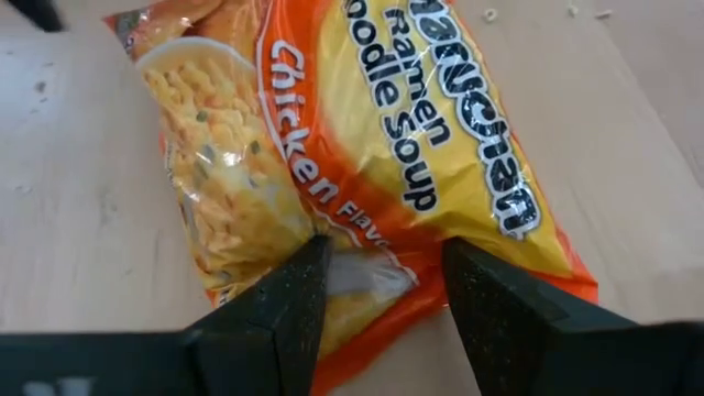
Camera distance of the spot at (696, 277)?
1. 168 millimetres
2. 112 millimetres
2.
need distance the spot at (239, 95) to the spot at (696, 277)
1. 148 millimetres
2. 100 millimetres
3. 68 millimetres
4. 46 millimetres
1.
what's the gap in depth from the spot at (230, 132) to the spot at (686, 240)
1. 61 millimetres
2. 29 millimetres
2.
Of the two, the spot at (239, 95) and the spot at (33, 52), which is closest to the camera?
1. the spot at (33, 52)
2. the spot at (239, 95)
2.
At what distance from the camera does the spot at (464, 200) appear?
1. 10 millimetres
2. 21 millimetres
3. 43 millimetres
4. 87 millimetres
4.
